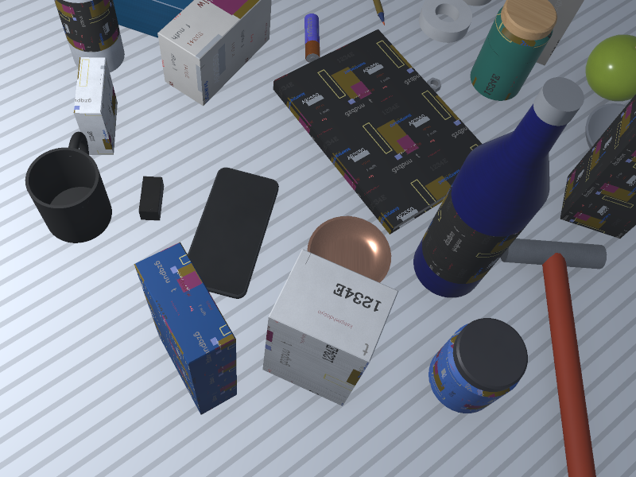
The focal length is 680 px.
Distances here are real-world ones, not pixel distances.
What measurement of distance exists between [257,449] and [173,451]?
0.078m

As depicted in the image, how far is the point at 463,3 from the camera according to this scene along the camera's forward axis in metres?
0.899

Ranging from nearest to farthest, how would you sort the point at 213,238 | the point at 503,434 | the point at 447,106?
1. the point at 503,434
2. the point at 213,238
3. the point at 447,106

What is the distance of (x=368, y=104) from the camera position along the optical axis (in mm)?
813

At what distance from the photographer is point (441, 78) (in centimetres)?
86.4

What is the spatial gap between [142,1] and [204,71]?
125 millimetres

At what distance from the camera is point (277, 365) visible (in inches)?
25.27

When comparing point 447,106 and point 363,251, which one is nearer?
point 363,251

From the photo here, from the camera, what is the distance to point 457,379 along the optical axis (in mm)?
614

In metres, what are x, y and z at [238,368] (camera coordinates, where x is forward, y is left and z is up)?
(0.677, 0.078, -0.129)

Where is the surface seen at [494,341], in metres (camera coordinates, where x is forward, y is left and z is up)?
(0.612, -0.158, -0.092)

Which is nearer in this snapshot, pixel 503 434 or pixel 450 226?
pixel 450 226

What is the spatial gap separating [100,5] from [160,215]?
0.231 m

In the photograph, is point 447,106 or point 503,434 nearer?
point 503,434

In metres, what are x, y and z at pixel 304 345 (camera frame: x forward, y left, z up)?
(0.559, 0.011, -0.087)

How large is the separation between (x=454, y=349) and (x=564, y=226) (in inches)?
10.31

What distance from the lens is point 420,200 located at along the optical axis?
76.2 centimetres

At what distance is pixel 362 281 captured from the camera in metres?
0.558

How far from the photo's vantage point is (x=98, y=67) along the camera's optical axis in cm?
72.1

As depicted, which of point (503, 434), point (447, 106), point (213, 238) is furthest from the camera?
point (447, 106)

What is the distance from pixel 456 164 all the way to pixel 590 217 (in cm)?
16.0

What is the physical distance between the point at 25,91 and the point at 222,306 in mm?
352

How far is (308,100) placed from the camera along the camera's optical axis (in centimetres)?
80.7
